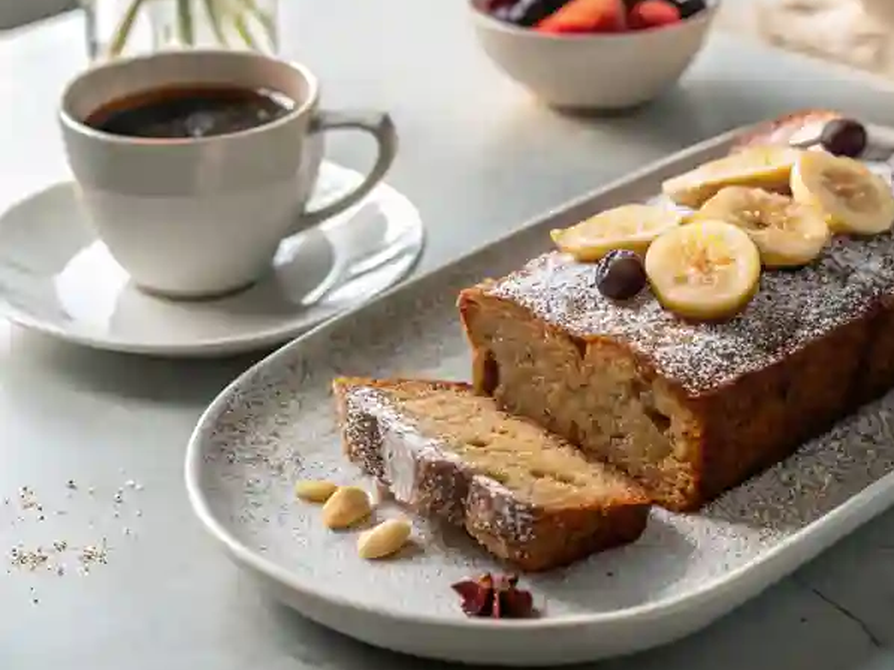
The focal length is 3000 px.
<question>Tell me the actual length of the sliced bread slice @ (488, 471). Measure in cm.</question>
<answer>10.6 cm</answer>
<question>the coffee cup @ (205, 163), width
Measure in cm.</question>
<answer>8.8 cm</answer>
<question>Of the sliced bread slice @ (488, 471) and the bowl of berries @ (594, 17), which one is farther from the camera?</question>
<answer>the bowl of berries</answer>
